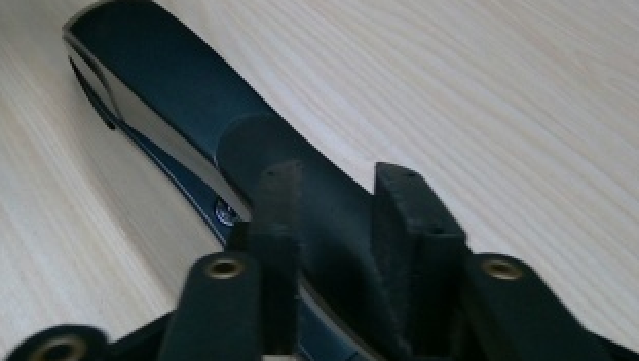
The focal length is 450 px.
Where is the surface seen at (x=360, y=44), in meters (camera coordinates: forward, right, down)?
(0.280, 0.026, -0.086)

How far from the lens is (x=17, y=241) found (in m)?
0.210

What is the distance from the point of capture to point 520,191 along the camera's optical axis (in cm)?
24.5

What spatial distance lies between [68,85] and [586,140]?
301 millimetres

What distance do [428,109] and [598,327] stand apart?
0.138m

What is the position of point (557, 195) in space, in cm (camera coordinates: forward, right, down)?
(24.5, 12.8, 0.8)

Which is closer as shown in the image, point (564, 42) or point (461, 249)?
point (461, 249)

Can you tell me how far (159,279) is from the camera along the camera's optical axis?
0.208m

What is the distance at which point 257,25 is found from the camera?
0.281 metres

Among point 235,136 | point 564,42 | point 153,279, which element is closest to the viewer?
point 235,136

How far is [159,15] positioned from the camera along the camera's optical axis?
0.611 feet

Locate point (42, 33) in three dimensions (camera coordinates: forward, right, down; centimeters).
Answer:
(26.5, -17.1, -9.1)

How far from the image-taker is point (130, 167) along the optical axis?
23.1 centimetres

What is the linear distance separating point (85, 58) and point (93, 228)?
0.083 m

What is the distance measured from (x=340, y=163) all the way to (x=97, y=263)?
0.131 meters

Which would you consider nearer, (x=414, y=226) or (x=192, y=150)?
(x=414, y=226)

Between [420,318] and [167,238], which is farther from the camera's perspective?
[167,238]

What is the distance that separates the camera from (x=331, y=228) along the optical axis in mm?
130

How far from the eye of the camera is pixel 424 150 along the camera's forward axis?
25.1 cm

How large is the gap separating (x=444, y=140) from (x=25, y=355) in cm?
23.1

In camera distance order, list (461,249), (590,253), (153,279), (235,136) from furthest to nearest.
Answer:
(590,253) → (153,279) → (235,136) → (461,249)

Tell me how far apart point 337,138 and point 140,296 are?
12.9 centimetres

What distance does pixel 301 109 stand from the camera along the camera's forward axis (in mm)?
256
